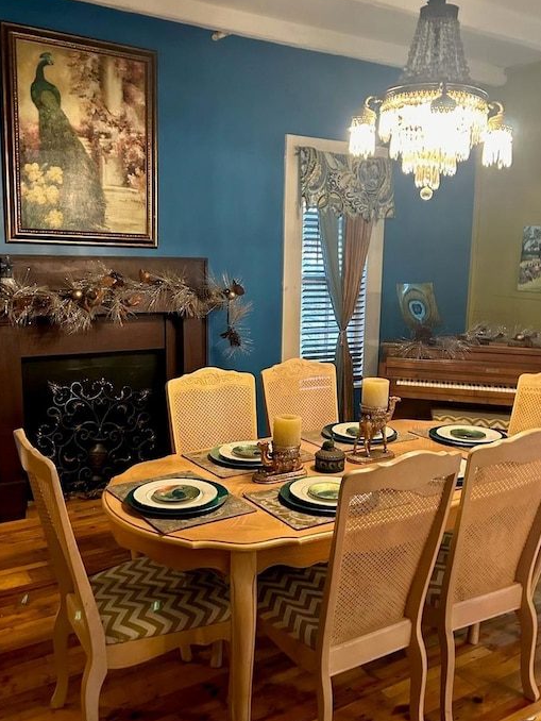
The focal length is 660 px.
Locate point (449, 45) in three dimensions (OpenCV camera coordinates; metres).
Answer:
(0.67, -1.19, 2.54)

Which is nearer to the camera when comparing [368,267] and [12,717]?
[12,717]

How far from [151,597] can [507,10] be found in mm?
3747

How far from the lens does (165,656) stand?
253 centimetres

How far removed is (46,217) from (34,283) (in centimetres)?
39

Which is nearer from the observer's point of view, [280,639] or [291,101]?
[280,639]

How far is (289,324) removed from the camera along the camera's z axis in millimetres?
4770

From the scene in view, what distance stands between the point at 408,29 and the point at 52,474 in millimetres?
3939

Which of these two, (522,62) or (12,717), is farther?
(522,62)

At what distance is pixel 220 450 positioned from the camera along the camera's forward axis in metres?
2.63

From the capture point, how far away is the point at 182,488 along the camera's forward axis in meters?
2.19

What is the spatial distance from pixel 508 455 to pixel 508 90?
4.19 metres

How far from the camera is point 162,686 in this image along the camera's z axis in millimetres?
2347

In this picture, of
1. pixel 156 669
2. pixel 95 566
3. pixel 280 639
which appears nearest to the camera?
pixel 280 639

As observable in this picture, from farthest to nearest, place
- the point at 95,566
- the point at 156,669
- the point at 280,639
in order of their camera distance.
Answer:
the point at 95,566 > the point at 156,669 > the point at 280,639

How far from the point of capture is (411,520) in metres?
1.89

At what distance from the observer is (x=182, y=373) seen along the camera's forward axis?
13.8 ft

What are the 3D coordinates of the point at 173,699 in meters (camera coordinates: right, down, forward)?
(-0.34, 1.19, 2.28)

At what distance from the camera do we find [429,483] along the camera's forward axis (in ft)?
6.14

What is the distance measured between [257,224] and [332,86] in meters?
1.13

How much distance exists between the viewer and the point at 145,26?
398 cm

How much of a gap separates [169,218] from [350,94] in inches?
65.6

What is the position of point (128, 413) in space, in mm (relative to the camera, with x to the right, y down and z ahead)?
(-903, 334, 4148)
